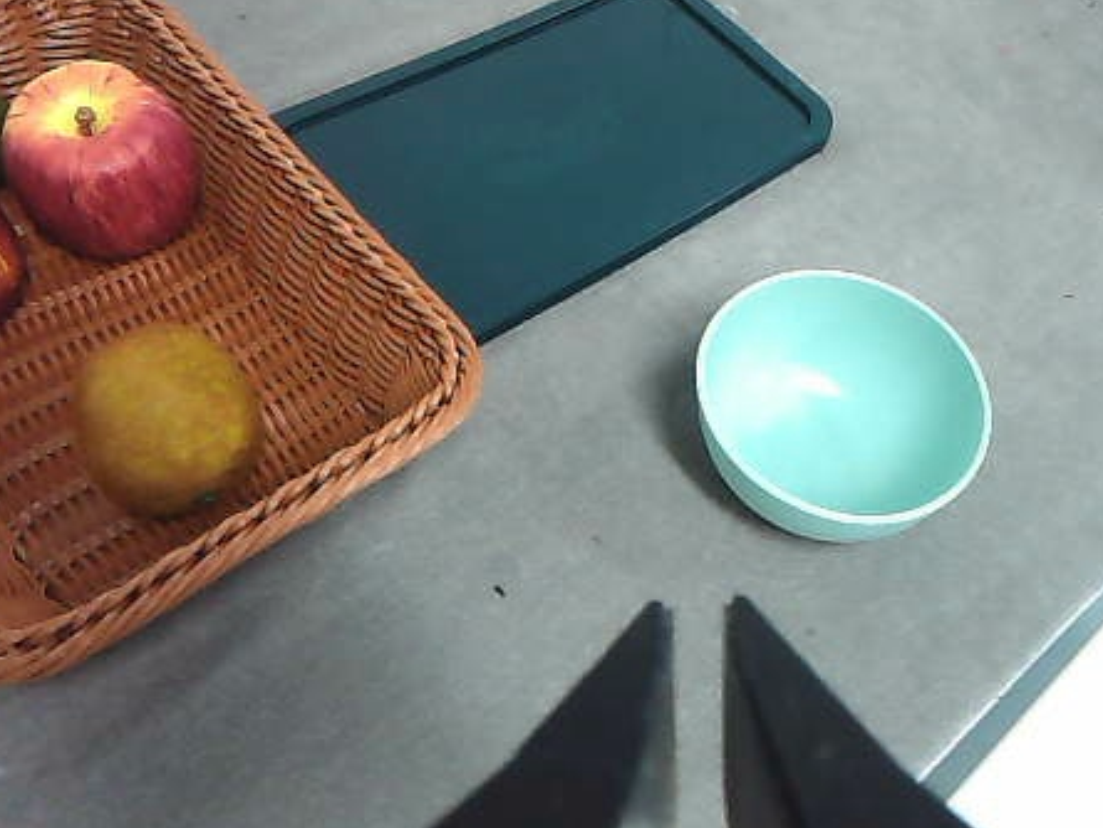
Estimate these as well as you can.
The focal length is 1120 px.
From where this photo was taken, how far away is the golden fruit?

~38.8 centimeters

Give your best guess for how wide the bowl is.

~12.4 centimeters

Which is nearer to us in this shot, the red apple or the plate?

the red apple

